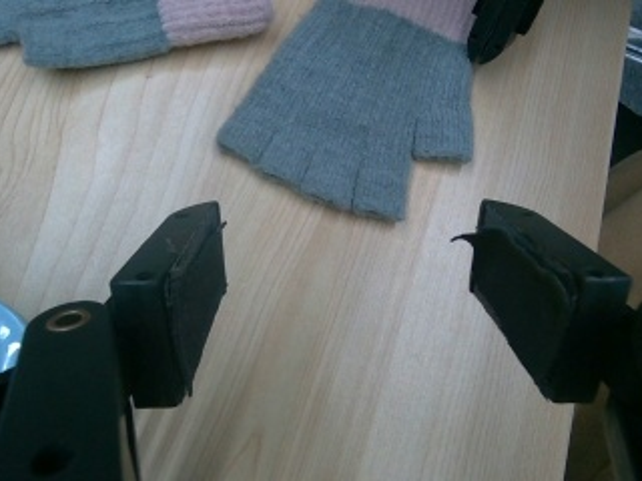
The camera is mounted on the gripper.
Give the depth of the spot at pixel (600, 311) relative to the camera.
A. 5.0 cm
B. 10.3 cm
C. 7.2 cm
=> C
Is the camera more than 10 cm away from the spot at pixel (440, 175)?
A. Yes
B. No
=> A
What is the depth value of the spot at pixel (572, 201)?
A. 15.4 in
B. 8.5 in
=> B
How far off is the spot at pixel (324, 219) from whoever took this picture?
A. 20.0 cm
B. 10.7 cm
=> A
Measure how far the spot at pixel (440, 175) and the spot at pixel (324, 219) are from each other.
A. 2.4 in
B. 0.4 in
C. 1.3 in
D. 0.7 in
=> A
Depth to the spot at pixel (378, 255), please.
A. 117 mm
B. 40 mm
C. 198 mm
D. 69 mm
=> C
